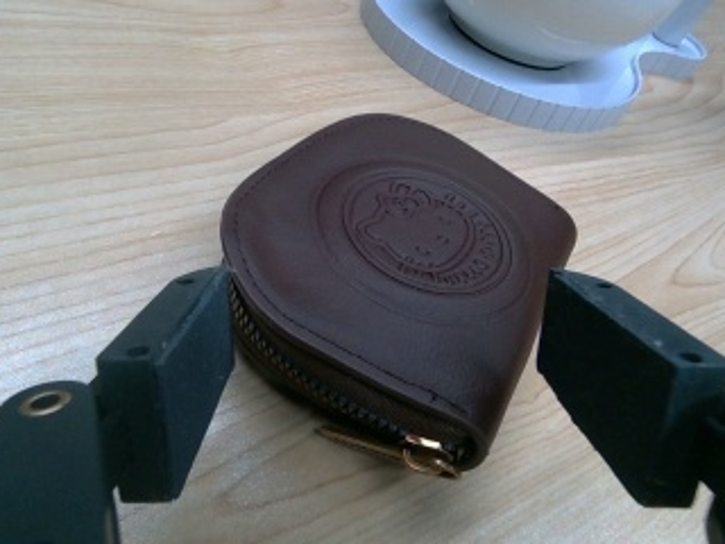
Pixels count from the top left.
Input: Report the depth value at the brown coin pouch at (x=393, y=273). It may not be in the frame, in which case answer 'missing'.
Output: around 12.3 centimetres
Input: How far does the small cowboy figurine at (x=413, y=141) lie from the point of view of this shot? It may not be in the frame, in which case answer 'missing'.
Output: missing
